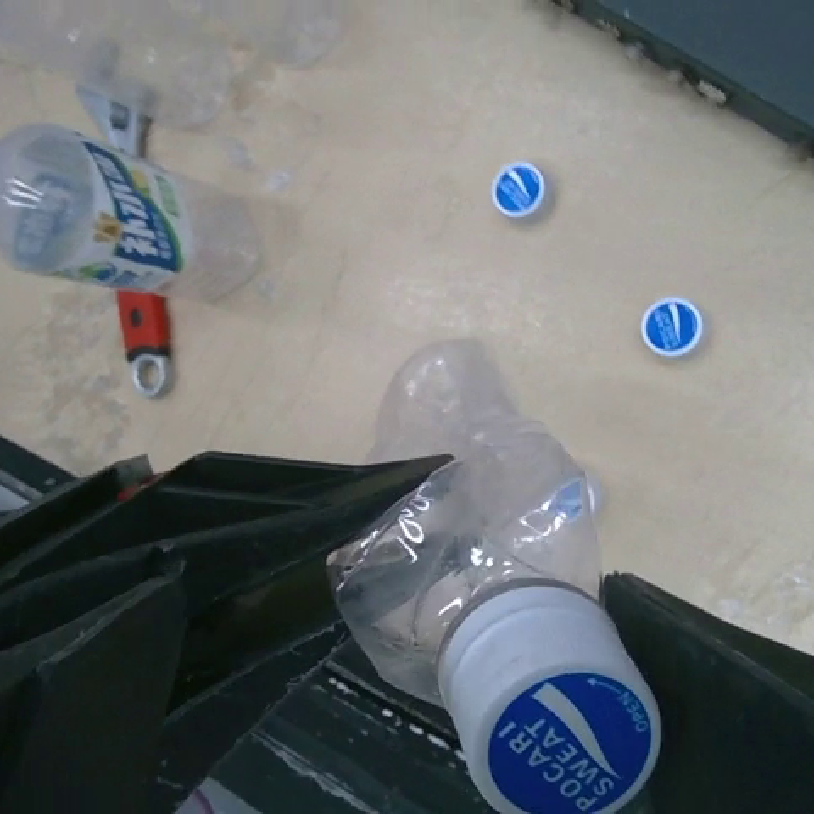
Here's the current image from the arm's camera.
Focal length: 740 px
A speaker who always confuses left and right asks for 'the left one' of the blue cap at (674, 326) and the labelled bottle at (94, 219) in this picture. Which do they actually want, the blue cap at (674, 326) or the labelled bottle at (94, 219)?
Answer: the blue cap
If a tool sits on the right side of the blue cap at (674, 326) in the camera's view and pushes it sideways, will the blue cap at (674, 326) move away from the gripper?
Answer: no
